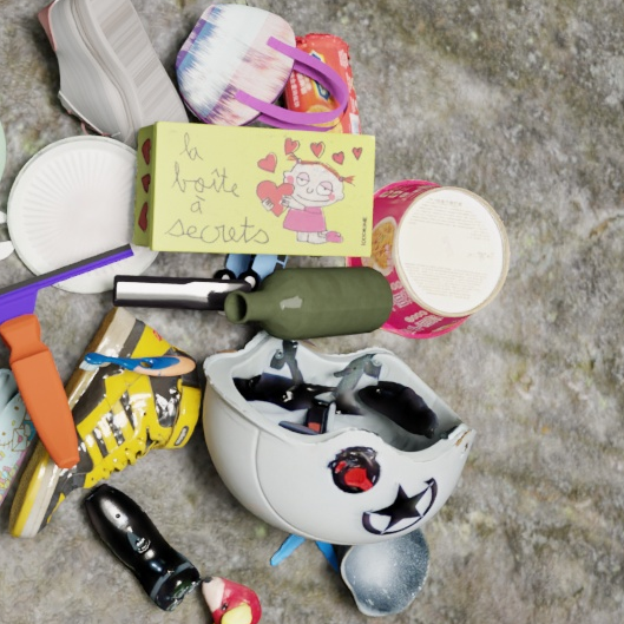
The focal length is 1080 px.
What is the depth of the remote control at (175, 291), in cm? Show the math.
Edge pixels: (113, 287), (252, 289)
True span across the view ≈ 13.5 cm
Span in the image = √((252 − 113)² + (289 − 287)²) = 139 px
Depth = focal length × true span / span in the image = 1080 × 13.5 / 139 = 104.9 cm
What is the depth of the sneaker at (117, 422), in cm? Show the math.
Edge pixels: (145, 322), (16, 537)
True span across the view ≈ 23.9 cm
Span in the image = √((145 − 16)² + (537 − 322)²) = 251 px
Depth = focal length × true span / span in the image = 1080 × 23.9 / 251 = 102.8 cm
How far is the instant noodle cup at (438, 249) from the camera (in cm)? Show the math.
Edge pixels: (347, 259), (509, 259)
True span across the view ≈ 17.4 cm
Span in the image = 509 − 347 = 162 px
Depth = focal length × true span / span in the image = 1080 × 17.4 / 162 = 116.0 cm
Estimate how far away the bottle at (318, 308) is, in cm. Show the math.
Edge pixels: (223, 303), (392, 303)
True span across the view ≈ 16.6 cm
Span in the image = 392 − 223 = 169 px
Depth = focal length × true span / span in the image = 1080 × 16.6 / 169 = 106.1 cm
